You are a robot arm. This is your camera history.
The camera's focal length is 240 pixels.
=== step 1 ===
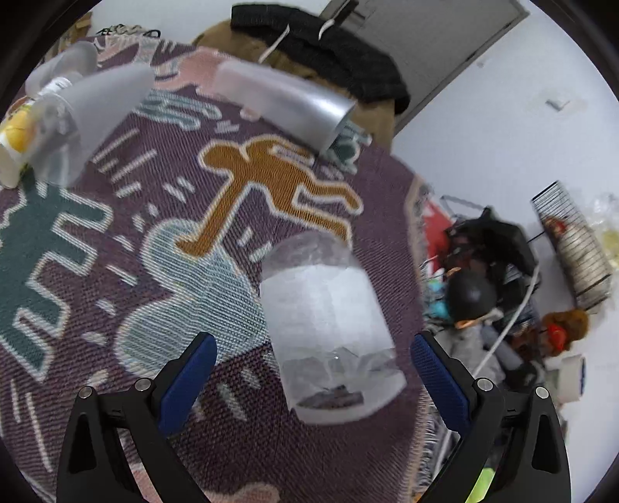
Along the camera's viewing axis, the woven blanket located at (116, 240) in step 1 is 12.4cm out.
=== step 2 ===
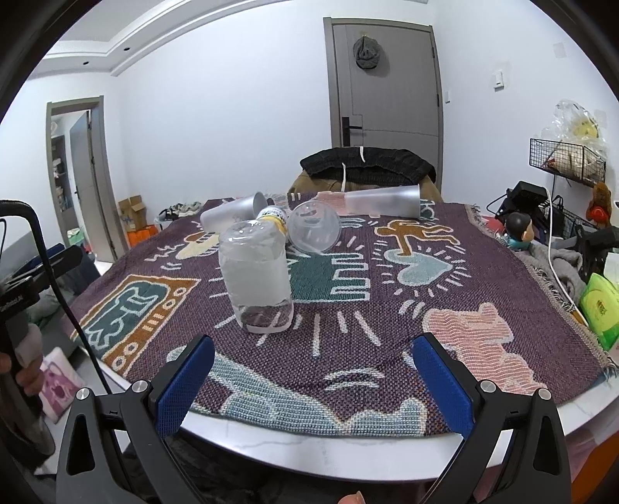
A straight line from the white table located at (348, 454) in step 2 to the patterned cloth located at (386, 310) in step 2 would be 16.1cm long.
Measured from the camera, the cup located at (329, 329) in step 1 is 11.0cm away.
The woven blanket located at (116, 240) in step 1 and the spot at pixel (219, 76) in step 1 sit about 25.3cm from each other.
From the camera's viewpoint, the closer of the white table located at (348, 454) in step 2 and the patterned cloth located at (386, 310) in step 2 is the white table.
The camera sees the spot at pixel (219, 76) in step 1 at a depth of 22.2cm.
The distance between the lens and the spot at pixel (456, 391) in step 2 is 6.3cm.
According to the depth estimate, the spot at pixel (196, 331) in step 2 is 24.2cm from the camera.
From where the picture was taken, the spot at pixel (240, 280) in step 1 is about 16.3cm away.
